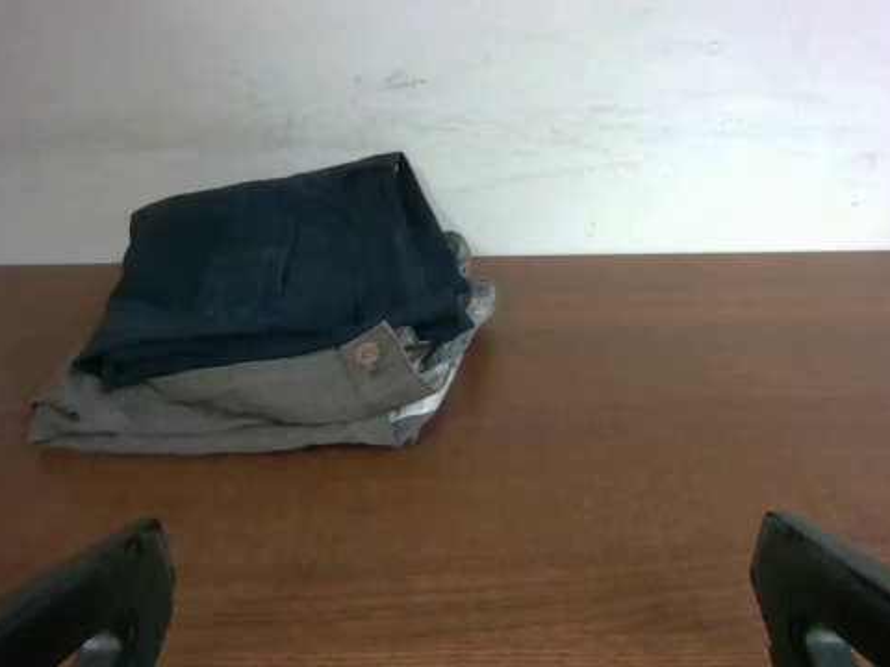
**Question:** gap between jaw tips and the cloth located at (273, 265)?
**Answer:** Roughly 38 centimetres.

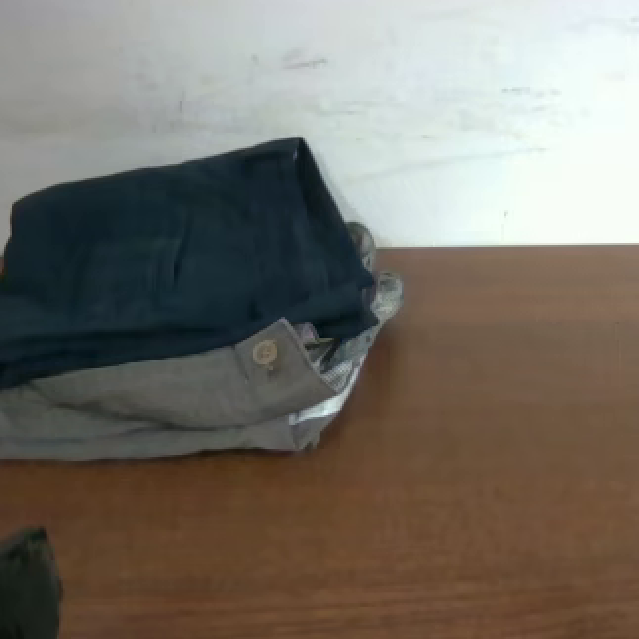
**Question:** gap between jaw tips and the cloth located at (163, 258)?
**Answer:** Roughly 38 centimetres.

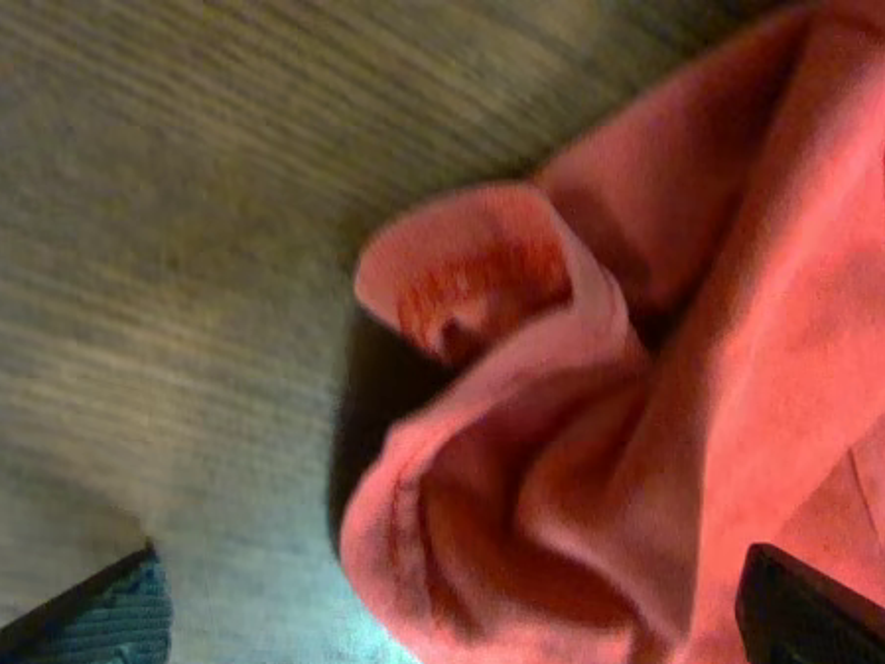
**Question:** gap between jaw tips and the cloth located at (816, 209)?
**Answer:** Roughly 8 centimetres.

